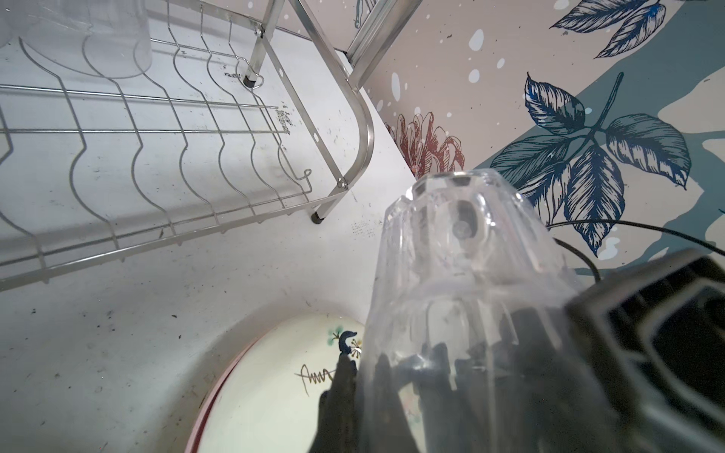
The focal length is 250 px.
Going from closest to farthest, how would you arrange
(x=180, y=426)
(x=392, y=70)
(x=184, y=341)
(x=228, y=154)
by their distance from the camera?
(x=180, y=426) → (x=184, y=341) → (x=228, y=154) → (x=392, y=70)

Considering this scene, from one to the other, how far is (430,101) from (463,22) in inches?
5.93

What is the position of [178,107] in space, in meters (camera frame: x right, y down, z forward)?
(-0.218, -0.126, 0.303)

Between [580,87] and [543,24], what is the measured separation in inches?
4.77

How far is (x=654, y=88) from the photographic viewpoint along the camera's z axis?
1.245ft

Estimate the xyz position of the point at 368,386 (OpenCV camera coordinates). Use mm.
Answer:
(2, 50, 82)

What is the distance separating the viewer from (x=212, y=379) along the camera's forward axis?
0.708 ft

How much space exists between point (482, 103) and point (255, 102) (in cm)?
44.7

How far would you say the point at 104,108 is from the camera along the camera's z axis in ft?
0.83

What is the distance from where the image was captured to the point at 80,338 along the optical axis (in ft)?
0.59

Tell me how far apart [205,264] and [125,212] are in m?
0.08

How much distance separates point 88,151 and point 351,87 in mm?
250

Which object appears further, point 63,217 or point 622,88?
point 622,88

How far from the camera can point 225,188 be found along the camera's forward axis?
296 mm

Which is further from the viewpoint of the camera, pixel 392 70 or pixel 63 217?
pixel 392 70

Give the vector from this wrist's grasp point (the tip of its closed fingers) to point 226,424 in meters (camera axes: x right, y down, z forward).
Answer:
(-0.096, 0.086, 0.089)

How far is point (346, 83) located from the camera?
0.27m

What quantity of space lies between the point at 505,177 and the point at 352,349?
0.47 m

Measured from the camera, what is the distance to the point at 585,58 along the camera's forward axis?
16.54 inches

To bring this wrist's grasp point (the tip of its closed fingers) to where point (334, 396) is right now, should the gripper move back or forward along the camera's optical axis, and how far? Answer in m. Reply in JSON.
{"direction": "back", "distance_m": 0.021}

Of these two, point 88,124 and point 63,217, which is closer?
point 63,217

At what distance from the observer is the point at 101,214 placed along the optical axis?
0.713 ft

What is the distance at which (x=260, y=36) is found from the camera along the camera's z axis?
1.094ft

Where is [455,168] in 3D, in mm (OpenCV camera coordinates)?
(223, -115, 606)

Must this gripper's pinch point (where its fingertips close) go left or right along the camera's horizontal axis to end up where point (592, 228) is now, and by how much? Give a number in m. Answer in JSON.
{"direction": "right", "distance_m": 0.422}

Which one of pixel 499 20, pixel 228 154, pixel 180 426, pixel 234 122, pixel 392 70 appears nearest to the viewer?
pixel 180 426

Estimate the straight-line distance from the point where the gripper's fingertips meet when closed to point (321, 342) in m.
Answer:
0.18
